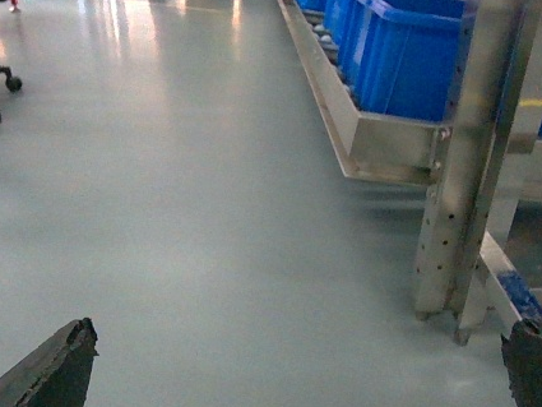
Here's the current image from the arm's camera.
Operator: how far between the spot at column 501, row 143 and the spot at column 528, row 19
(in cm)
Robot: 16.0
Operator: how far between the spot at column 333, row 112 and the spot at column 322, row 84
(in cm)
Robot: 16.5
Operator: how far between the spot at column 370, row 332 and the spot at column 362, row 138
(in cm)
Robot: 34.9
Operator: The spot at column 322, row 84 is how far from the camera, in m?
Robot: 1.089
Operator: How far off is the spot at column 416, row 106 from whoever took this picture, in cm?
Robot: 83.3
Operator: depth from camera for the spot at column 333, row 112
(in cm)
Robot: 94.7
